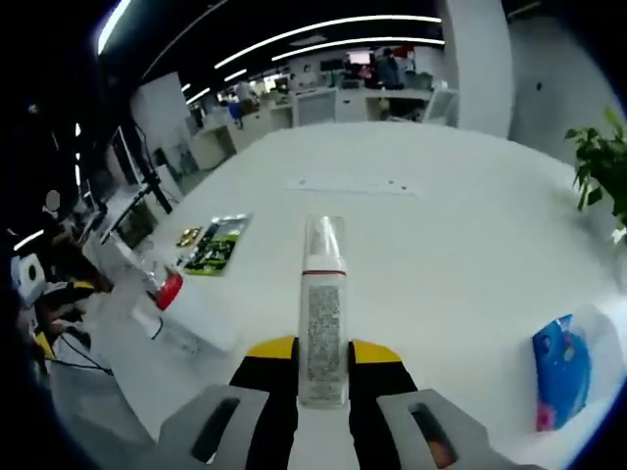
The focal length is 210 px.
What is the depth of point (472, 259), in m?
0.24
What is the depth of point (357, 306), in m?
0.23
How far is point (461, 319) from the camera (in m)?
0.19
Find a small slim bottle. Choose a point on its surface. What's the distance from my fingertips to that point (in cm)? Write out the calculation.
Where the fingertips would meet: at (343, 328), depth: about 12.8 cm
Small slim bottle: at (323, 343), depth: about 9.9 cm
Forward = object depth - fingertip depth = 9.9 - 12.8 = -2.9 cm
Right of the fingertips: about -1.2 cm
Down from the fingertips: about -0.4 cm
Total distance = sqrt(forward^2 + right^2 + down^2) = sqrt((-2.9)^2 + (-1.2)^2 + (-0.4)^2) = 3.2 cm
